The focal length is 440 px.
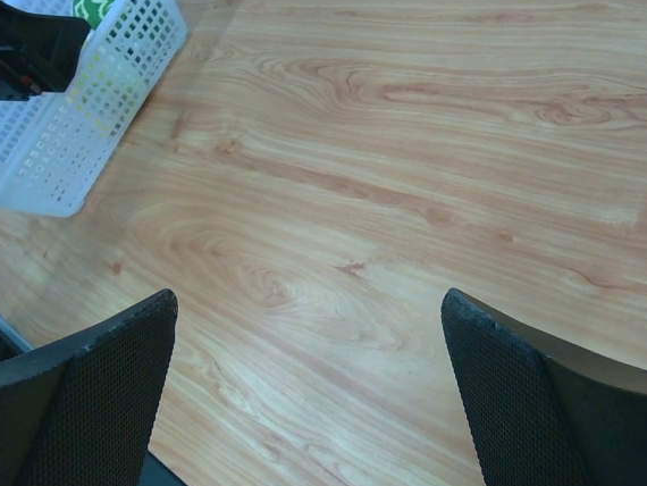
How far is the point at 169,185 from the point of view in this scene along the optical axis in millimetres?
458

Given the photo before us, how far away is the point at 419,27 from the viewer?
1.285 feet

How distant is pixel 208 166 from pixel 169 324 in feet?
1.070

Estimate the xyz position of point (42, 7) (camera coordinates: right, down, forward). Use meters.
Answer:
(-0.378, -0.318, 0.578)

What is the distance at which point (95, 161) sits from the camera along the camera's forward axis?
49.7 centimetres

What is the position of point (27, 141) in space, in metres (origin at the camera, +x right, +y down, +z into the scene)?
(-0.287, -0.099, 0.416)

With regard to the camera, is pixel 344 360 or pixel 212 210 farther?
pixel 212 210

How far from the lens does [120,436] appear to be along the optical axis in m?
0.106

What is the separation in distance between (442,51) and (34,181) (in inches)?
16.32

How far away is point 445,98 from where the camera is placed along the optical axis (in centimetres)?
35.4

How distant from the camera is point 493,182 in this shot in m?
0.314

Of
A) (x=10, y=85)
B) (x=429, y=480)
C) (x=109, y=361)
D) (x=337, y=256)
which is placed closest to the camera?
(x=109, y=361)

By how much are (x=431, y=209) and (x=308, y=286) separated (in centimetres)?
11.1

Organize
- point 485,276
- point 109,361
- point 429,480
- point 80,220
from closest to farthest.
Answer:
1. point 109,361
2. point 429,480
3. point 485,276
4. point 80,220

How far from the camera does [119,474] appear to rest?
0.345 feet

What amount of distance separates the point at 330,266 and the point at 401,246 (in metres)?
0.057

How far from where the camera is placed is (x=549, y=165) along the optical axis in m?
0.301

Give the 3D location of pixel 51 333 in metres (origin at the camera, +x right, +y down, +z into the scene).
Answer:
(-0.290, 0.096, 0.458)

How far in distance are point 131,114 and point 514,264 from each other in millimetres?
448

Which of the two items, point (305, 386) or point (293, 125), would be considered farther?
point (293, 125)

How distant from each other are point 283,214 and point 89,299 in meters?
0.236

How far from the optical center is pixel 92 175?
50.3 cm

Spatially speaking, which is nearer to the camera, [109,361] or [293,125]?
[109,361]
